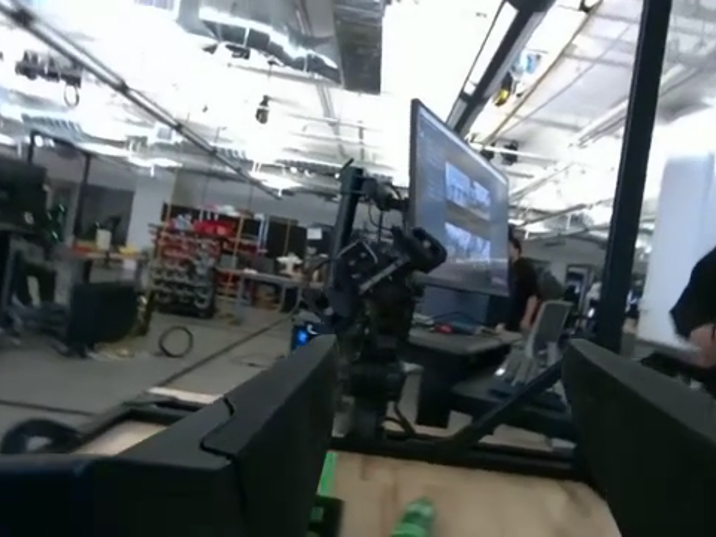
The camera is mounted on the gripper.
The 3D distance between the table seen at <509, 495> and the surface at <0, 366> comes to 3.48 m.
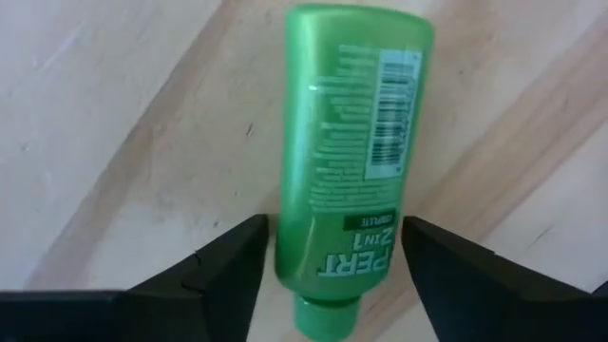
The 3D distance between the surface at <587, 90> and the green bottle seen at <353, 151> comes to 0.10 m.
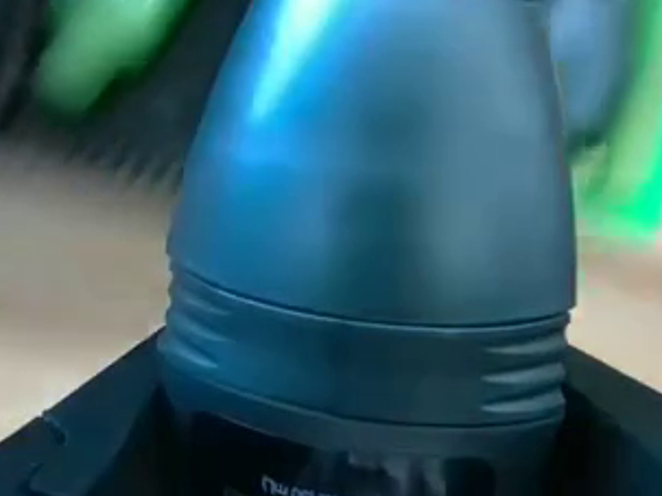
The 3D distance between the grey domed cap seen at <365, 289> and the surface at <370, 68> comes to 0.02 m.
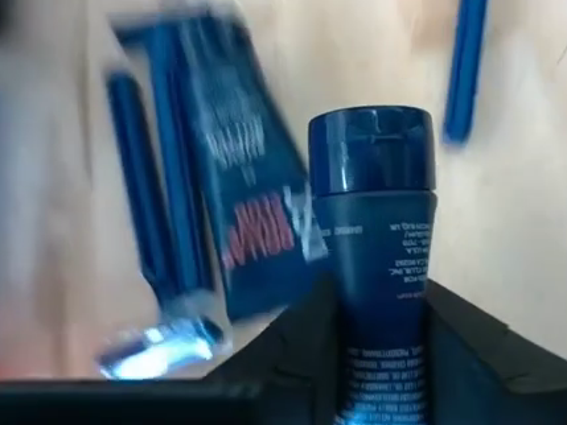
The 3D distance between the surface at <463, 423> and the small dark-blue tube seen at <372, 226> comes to 0.04 m.
